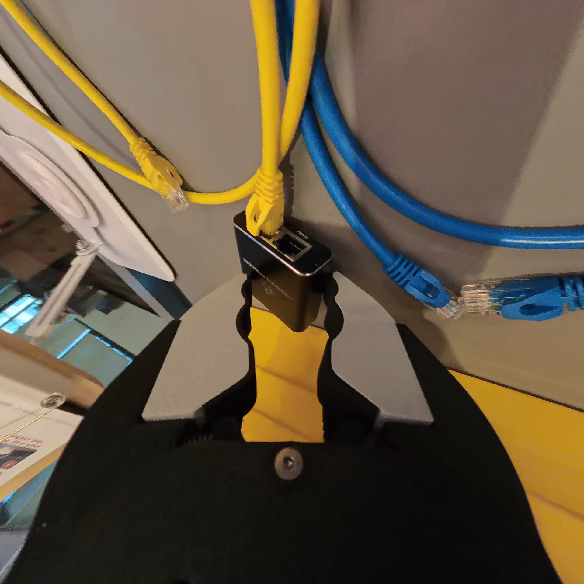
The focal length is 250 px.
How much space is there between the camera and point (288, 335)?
19.4cm

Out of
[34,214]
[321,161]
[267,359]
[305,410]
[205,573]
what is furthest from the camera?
[34,214]

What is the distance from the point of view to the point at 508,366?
0.427ft

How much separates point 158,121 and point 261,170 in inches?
2.94

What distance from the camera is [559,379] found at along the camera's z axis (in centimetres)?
12.0

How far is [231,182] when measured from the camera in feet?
0.424

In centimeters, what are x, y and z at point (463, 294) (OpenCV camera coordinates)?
(7.3, 0.1, 10.5)

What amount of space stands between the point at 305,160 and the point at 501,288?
92 millimetres

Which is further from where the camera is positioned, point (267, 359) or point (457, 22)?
point (267, 359)

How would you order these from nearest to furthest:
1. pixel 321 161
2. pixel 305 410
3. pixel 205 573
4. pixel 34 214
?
pixel 205 573
pixel 321 161
pixel 305 410
pixel 34 214

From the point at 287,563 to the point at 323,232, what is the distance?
0.114m

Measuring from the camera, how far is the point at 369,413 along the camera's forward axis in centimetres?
6.3

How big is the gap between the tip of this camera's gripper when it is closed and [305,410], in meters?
0.081

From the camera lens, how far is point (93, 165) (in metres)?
0.184

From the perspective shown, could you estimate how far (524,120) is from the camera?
0.064 meters

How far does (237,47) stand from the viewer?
0.273 ft

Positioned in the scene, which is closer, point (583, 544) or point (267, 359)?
point (583, 544)

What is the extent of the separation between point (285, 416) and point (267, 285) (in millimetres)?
81

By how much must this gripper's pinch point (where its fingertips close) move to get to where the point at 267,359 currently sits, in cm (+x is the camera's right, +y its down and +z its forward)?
(-1.7, 5.8, 3.6)

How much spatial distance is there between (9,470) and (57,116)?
0.280 meters

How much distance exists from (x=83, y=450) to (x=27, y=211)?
3.324 meters

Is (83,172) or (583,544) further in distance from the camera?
(83,172)

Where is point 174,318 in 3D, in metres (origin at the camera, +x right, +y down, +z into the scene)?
(-0.209, 0.047, 0.437)

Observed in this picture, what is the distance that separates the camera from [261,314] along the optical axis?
215 mm

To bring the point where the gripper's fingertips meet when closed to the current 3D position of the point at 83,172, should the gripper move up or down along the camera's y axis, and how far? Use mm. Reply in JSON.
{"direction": "up", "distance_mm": 84}

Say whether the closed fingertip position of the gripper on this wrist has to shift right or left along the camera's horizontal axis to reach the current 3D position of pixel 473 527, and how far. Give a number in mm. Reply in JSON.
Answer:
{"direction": "right", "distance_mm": 32}

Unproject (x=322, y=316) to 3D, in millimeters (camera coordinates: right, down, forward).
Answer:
(23, 18, 185)
